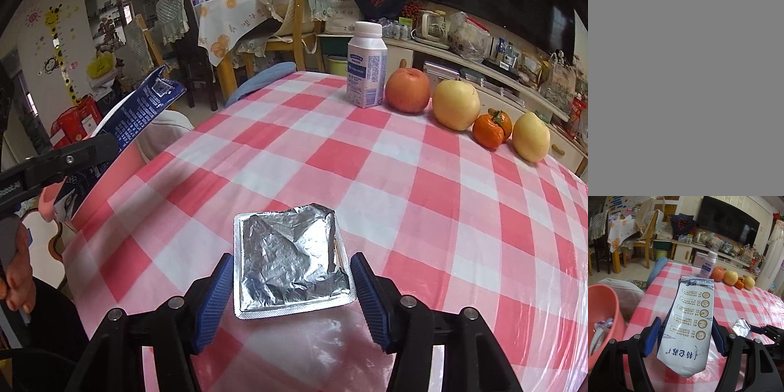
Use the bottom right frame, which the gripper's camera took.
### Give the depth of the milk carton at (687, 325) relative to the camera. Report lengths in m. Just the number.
0.100

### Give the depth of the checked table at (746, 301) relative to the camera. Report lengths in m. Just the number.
0.375

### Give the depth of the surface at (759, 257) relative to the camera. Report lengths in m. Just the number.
1.367

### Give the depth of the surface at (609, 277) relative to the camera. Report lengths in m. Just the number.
0.964

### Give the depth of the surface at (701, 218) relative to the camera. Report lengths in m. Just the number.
1.178

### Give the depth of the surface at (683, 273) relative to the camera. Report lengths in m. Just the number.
0.432

